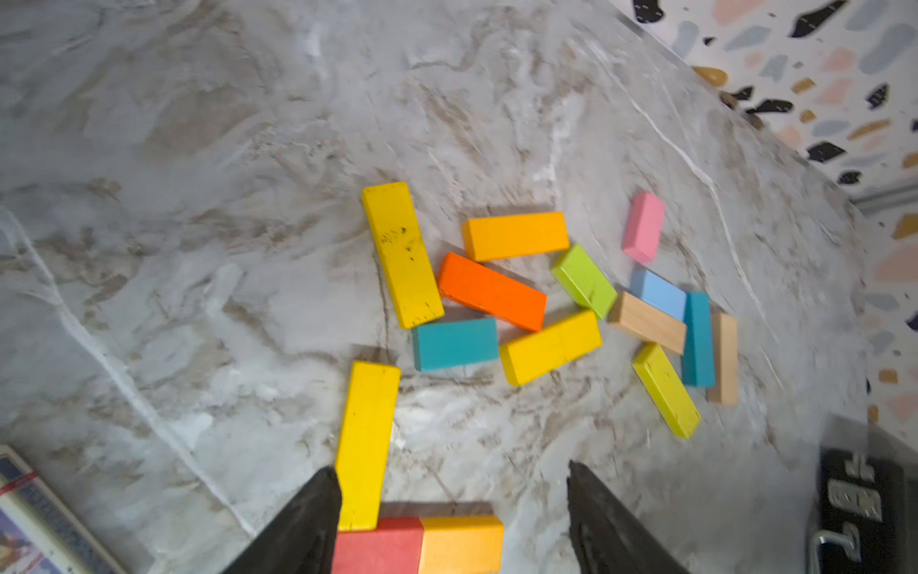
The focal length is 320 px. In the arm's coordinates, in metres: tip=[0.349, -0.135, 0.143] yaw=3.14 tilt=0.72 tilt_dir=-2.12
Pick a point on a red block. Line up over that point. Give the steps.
Red block: pixel (384, 551)
Spot straight below the gripper: (374, 409)
Offset right in the picture ~ 0.008 m
Offset up in the picture ~ -0.079 m
Picture right, in the arm's axes = (cos(yaw), sin(yaw)) = (cos(3.14), sin(3.14)) = (-1.000, 0.002)
Picture up, in the arm's axes = (-sin(yaw), cos(yaw)) = (-0.002, -1.000)
Move = offset right * picture right + offset up * picture up = 0.008 * (-1.000, 0.002) + (-0.079) * (-0.002, -1.000) = (-0.008, 0.079) m
New position = tip + move = (0.349, -0.135) + (-0.008, 0.079) = (0.341, -0.056) m
Distance to move = sqrt((-0.008)**2 + 0.079**2) = 0.079 m
Lined up already (within 0.02 m)? 0.079 >= 0.02, so no
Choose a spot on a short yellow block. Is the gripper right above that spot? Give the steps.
Short yellow block: pixel (651, 365)
Spot straight below the gripper: (374, 409)
Offset right in the picture ~ 0.252 m
Offset up in the picture ~ 0.017 m
Picture right, in the arm's axes = (cos(yaw), sin(yaw)) = (cos(3.14), sin(3.14)) = (-1.000, 0.002)
Picture up, in the arm's axes = (-sin(yaw), cos(yaw)) = (-0.002, -1.000)
Move = offset right * picture right + offset up * picture up = 0.252 * (-1.000, 0.002) + 0.017 * (-0.002, -1.000) = (-0.252, -0.016) m
New position = tip + move = (0.349, -0.135) + (-0.252, -0.016) = (0.097, -0.151) m
Distance to move = sqrt((-0.252)**2 + (-0.016)**2) = 0.253 m
Lined up (within 0.02 m)? 0.253 >= 0.02, so no
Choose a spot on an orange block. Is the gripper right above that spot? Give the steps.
Orange block: pixel (473, 285)
Spot straight below the gripper: (374, 409)
Offset right in the picture ~ 0.070 m
Offset up in the picture ~ 0.077 m
Picture right, in the arm's axes = (cos(yaw), sin(yaw)) = (cos(3.14), sin(3.14)) = (-1.000, 0.002)
Picture up, in the arm's axes = (-sin(yaw), cos(yaw)) = (-0.002, -1.000)
Move = offset right * picture right + offset up * picture up = 0.070 * (-1.000, 0.002) + 0.077 * (-0.002, -1.000) = (-0.070, -0.077) m
New position = tip + move = (0.349, -0.135) + (-0.070, -0.077) = (0.279, -0.212) m
Distance to move = sqrt((-0.070)**2 + (-0.077)**2) = 0.104 m
Lined up (within 0.02 m)? 0.104 >= 0.02, so no
